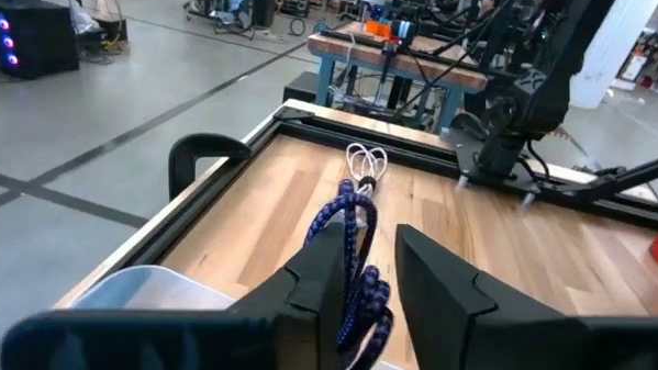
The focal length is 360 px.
1. How much further away from here is the point at column 3, row 67 than the point at column 452, row 152, in m?
1.96
2. How much further away from here is the point at column 625, row 47 than the point at column 536, row 67, in m?
3.82
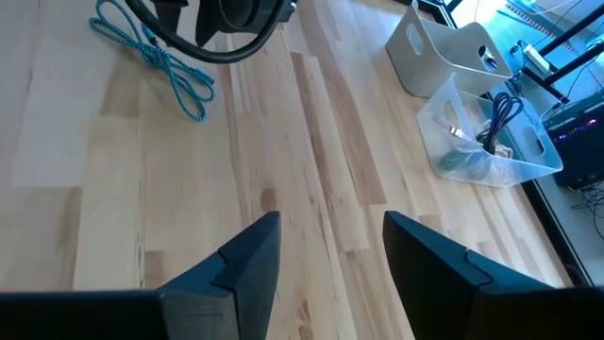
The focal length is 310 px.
3. How much further away from here is the point at column 476, row 131 than the point at column 48, row 266, in m?
0.33
